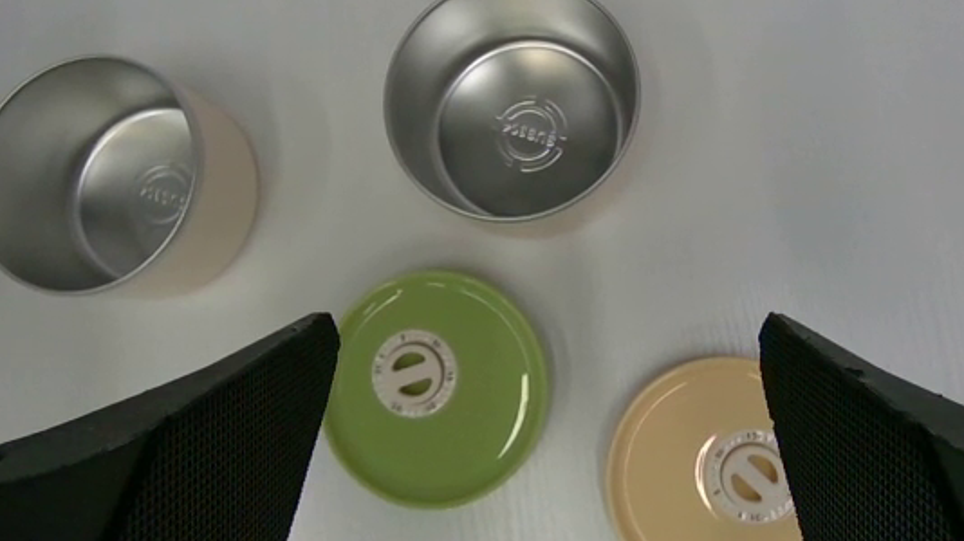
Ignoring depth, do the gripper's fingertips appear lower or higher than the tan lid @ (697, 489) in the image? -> higher
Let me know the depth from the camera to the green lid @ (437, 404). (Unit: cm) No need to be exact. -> approx. 35 centimetres
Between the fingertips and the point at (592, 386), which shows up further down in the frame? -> the point at (592, 386)
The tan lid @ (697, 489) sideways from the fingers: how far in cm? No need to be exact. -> 7 centimetres right
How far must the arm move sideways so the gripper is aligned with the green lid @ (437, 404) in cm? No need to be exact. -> 6 centimetres left
